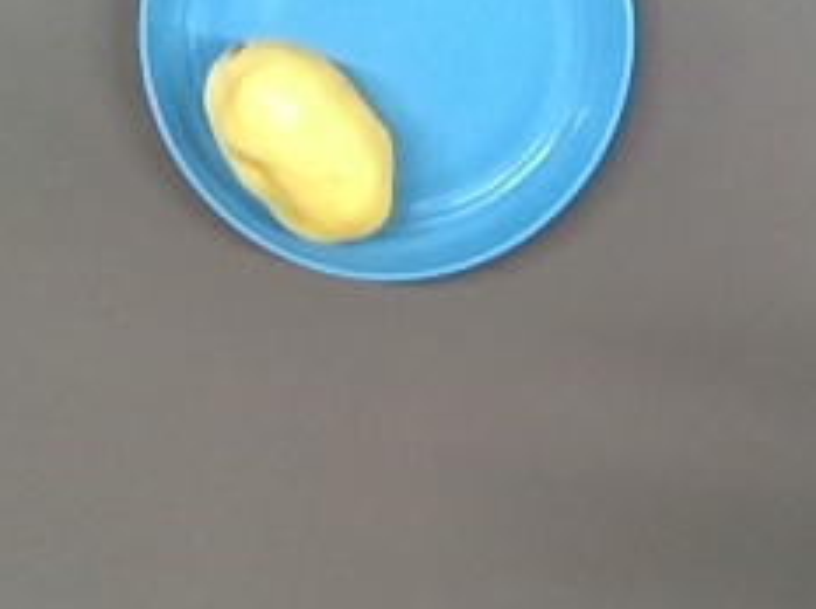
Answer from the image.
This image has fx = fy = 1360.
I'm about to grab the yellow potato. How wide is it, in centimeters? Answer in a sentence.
The yellow potato is approximately 6 centimetres in width.
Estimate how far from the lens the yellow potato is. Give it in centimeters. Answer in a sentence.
The yellow potato lies at roughly 52 centimetres from the camera.
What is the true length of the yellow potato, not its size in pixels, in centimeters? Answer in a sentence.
Measured along its longest side, the yellow potato is about 9 centimetres.
